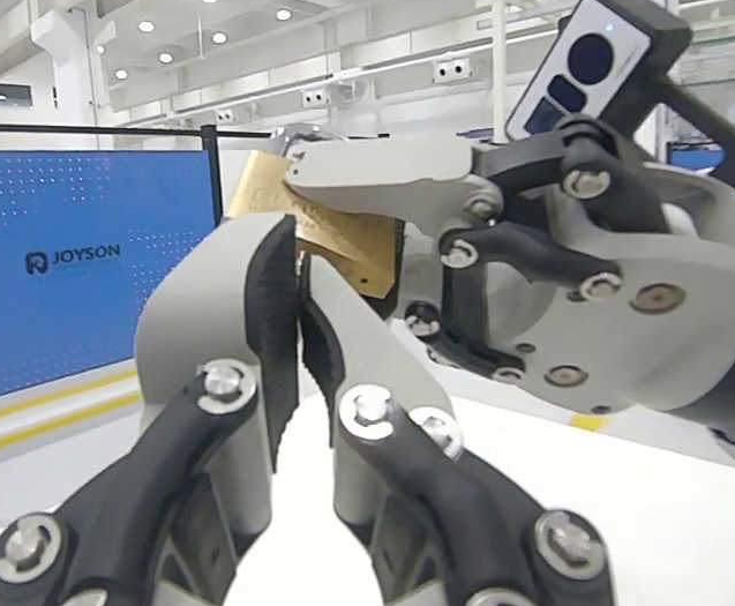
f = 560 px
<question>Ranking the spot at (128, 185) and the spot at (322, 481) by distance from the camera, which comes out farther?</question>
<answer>spot at (128, 185)</answer>
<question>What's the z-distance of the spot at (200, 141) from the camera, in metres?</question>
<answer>2.62</answer>
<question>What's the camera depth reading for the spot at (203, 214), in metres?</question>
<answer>2.61</answer>
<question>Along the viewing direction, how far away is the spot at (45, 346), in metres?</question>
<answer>2.08</answer>
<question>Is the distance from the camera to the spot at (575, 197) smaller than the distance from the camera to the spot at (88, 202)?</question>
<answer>Yes.</answer>
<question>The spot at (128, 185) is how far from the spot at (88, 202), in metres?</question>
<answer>0.20</answer>
